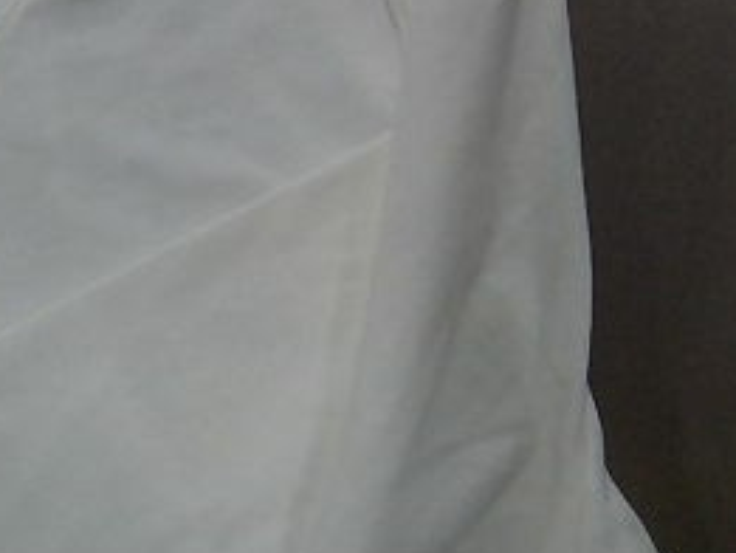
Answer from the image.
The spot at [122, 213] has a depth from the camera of 0.35 m.
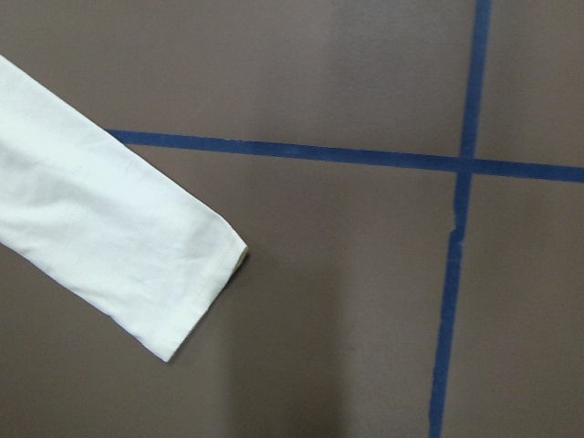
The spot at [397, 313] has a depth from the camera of 0.29 m.
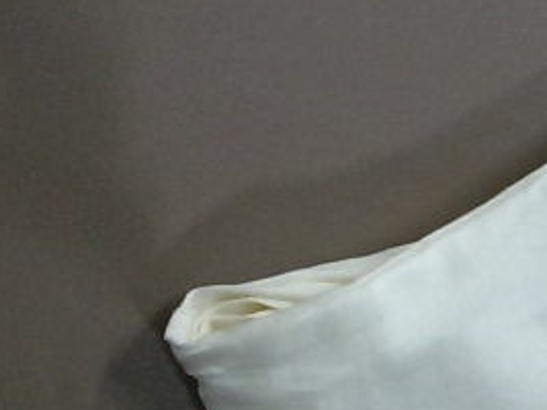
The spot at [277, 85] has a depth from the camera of 0.22 m.
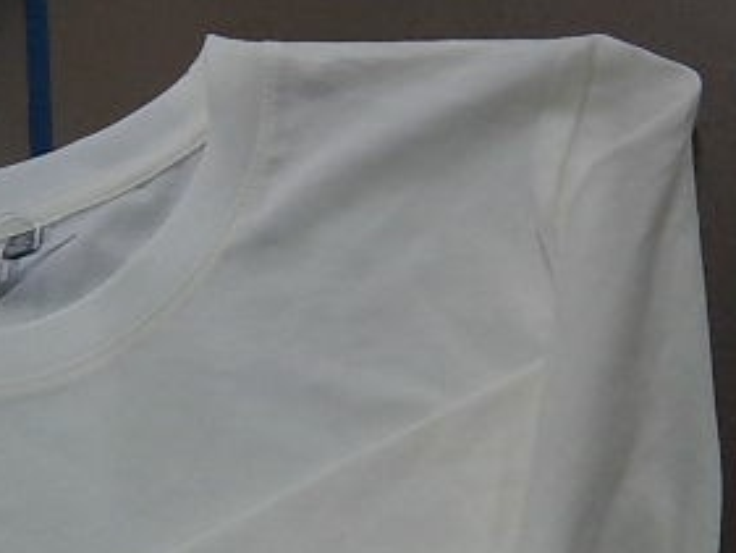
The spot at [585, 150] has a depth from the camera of 0.36 m.
